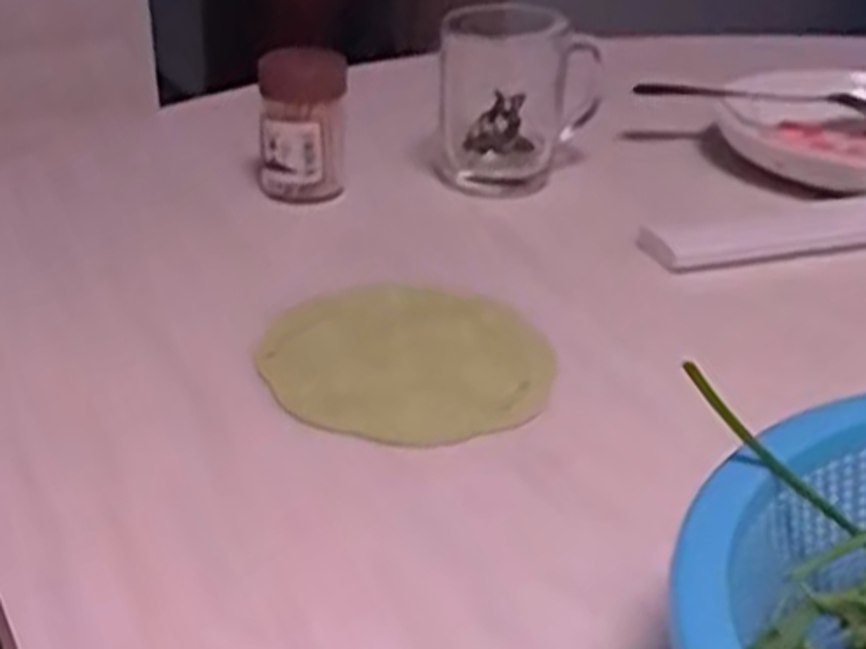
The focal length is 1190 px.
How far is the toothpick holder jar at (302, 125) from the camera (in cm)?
68.1
